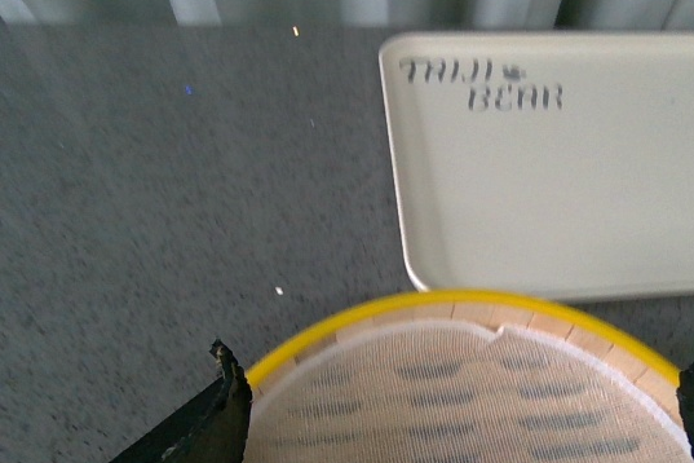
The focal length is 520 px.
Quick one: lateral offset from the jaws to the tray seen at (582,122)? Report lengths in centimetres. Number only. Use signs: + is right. 13
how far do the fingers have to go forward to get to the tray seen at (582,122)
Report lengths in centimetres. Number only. 34
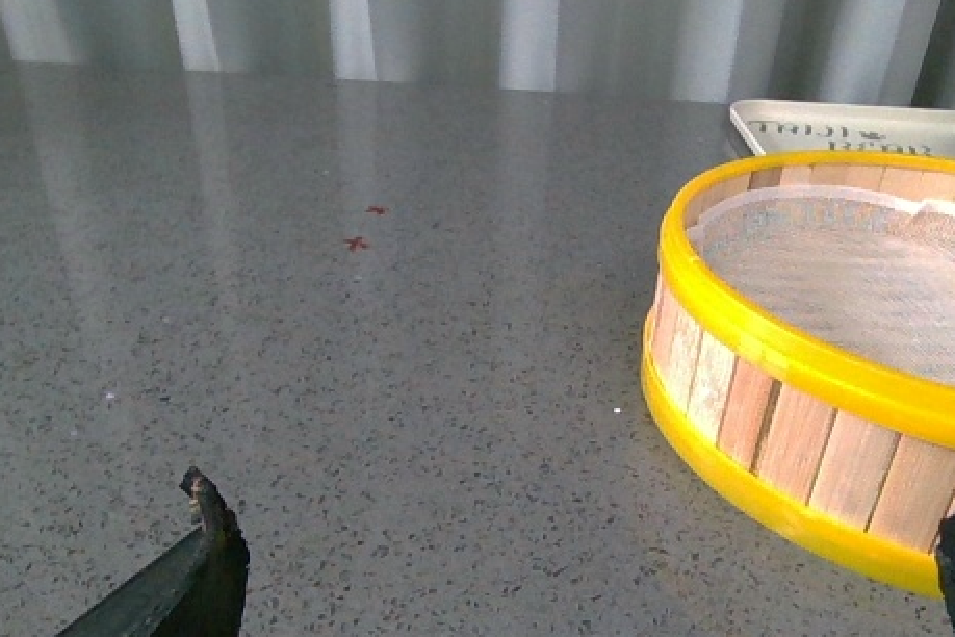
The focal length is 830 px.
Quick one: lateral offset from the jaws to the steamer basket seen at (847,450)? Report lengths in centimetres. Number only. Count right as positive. 9
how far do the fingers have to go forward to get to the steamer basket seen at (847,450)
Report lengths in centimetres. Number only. 12
